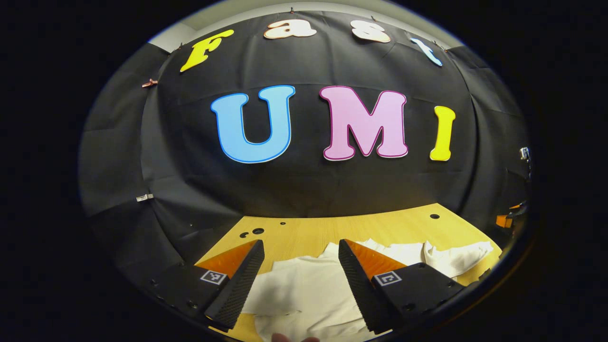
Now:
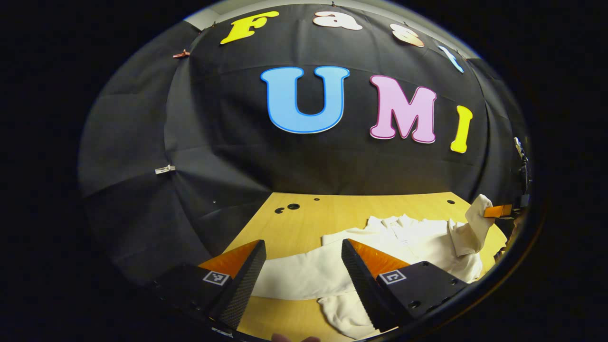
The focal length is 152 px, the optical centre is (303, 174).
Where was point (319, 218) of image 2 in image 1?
[280, 243]
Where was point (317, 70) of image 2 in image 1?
[261, 93]
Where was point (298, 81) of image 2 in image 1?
[243, 109]
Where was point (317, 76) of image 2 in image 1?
[262, 100]
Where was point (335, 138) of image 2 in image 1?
[289, 164]
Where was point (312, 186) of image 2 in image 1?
[278, 210]
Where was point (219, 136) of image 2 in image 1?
[187, 166]
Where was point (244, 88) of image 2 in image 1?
[200, 119]
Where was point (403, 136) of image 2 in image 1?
[366, 153]
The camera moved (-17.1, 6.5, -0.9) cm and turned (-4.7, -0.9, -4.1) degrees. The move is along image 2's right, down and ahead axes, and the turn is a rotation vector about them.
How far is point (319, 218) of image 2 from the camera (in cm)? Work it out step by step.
In image 1: (280, 243)
Lens distortion: too large to triangulate
Depth ~ 54.0 cm
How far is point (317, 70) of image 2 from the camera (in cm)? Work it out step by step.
In image 1: (261, 93)
Lens distortion: too large to triangulate
Depth ~ 45.0 cm
